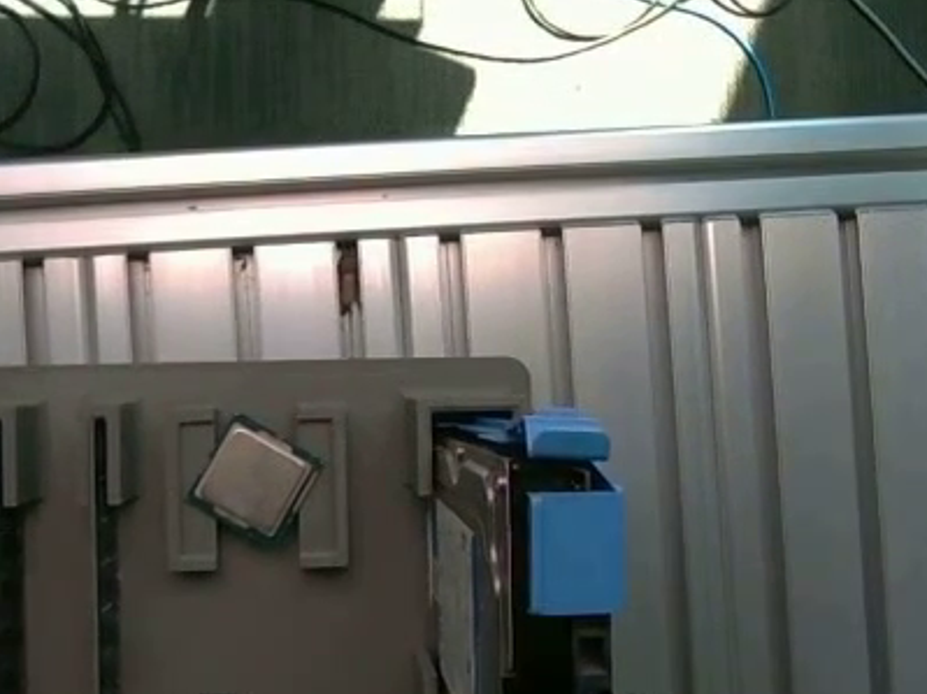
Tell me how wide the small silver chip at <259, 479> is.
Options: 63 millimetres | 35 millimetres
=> 35 millimetres
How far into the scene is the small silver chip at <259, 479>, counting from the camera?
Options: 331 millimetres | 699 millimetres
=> 331 millimetres
